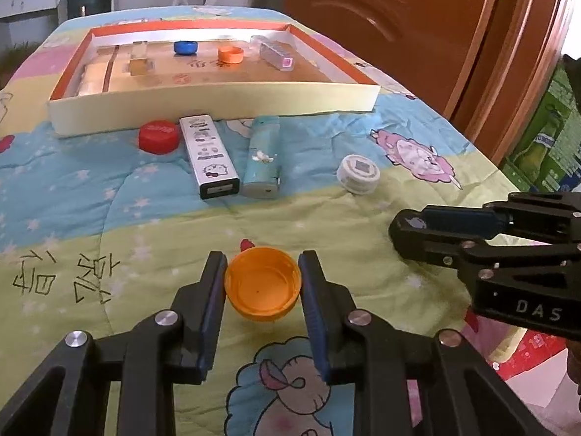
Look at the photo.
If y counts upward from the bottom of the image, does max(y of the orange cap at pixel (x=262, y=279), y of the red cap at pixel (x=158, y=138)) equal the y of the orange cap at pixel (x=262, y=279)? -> No.
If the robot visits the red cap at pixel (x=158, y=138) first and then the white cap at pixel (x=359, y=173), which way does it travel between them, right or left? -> Right.
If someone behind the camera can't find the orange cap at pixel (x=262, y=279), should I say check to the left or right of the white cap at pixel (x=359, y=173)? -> Left.
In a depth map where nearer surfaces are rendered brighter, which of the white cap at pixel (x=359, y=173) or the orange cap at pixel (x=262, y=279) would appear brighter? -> The orange cap.
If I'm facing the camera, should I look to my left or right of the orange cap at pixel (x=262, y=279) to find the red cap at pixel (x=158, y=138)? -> Right.
